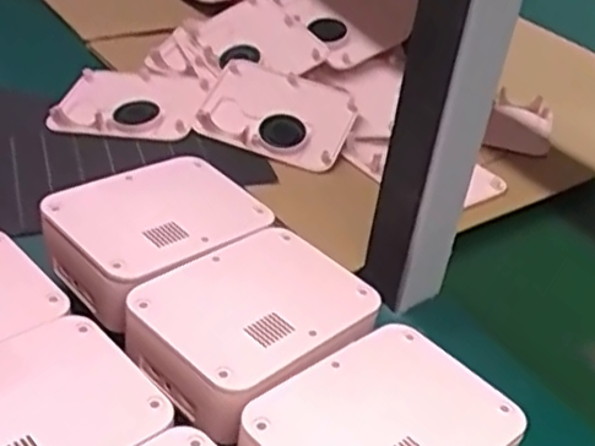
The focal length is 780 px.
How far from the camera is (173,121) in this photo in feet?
2.131

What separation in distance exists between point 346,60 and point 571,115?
0.226 metres

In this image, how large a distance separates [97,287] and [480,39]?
25.5 centimetres

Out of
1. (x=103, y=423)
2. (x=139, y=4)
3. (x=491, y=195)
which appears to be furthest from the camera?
(x=139, y=4)

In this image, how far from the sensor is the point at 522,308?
62.9cm

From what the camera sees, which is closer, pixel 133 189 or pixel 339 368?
pixel 339 368

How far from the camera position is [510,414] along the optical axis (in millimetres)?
404

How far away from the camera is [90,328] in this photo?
1.426 ft

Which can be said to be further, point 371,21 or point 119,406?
point 371,21

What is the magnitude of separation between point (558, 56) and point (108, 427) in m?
0.662

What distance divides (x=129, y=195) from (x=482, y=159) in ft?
1.050

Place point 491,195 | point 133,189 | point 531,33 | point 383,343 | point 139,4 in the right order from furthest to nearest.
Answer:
1. point 139,4
2. point 531,33
3. point 491,195
4. point 133,189
5. point 383,343

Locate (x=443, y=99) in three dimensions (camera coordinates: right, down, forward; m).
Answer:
(0.080, -0.067, 0.424)

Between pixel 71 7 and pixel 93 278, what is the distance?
53.2cm

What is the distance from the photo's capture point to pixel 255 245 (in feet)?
1.597

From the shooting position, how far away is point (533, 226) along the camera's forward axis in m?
0.628

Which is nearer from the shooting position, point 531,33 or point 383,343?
point 383,343

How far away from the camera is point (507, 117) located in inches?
28.13

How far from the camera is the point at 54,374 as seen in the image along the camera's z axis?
1.345 feet

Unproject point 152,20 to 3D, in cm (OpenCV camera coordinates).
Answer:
(-19.0, -26.7, 103.2)

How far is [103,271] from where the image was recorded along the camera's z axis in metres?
0.448

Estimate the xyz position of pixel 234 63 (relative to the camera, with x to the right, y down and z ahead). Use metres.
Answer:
(-0.055, -0.141, 0.688)

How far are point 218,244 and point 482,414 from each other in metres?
0.190
